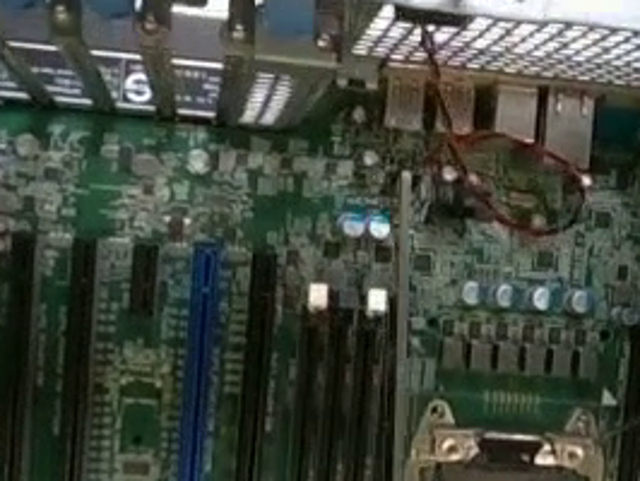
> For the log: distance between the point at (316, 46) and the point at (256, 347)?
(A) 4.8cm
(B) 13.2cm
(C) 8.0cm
(B)
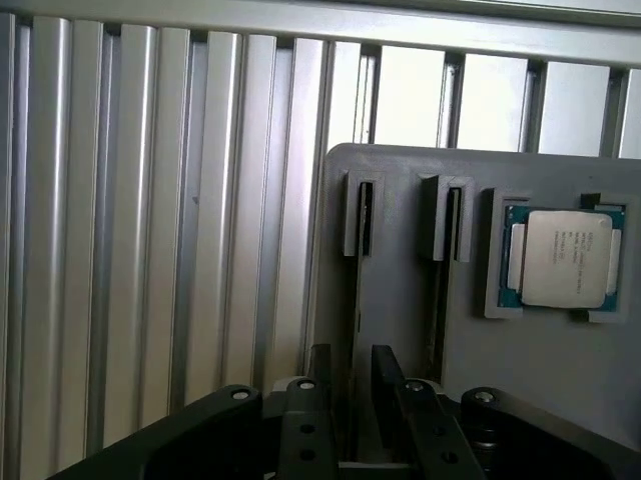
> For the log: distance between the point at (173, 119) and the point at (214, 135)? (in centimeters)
2.1cm
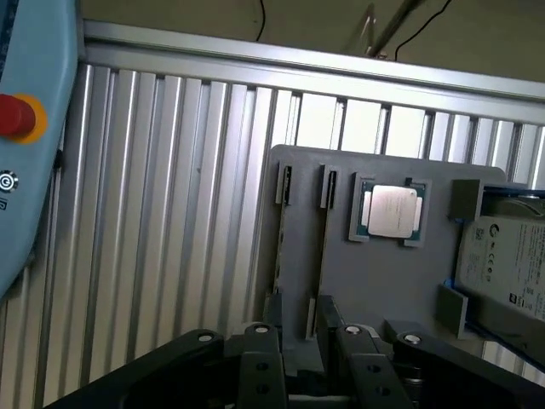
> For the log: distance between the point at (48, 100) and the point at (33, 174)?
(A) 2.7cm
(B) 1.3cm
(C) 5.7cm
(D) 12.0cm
(C)
